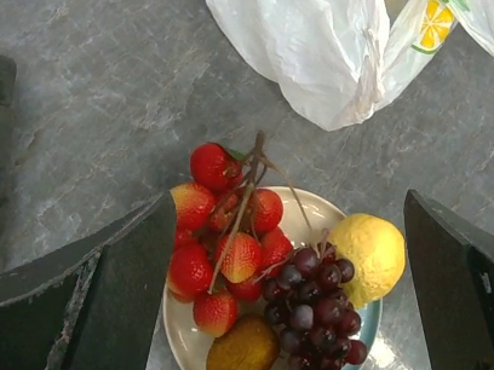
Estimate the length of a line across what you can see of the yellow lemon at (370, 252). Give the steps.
True size ~ 7.7 cm
Edges: (357, 213), (386, 296)
Apparent size = sqrt((386 - 357)**2 + (296 - 213)**2) = 88 px
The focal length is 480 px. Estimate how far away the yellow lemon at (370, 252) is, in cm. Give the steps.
Depth = focal length * true size / apparent size = 480 * 7.7 / 88 = 42.0 cm
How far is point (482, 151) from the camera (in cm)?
56.3
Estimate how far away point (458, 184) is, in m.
0.54
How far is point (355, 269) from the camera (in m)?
0.41
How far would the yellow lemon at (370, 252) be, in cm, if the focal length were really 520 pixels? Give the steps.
Depth = focal length * true size / apparent size = 520 * 7.7 / 88 = 45.5 cm
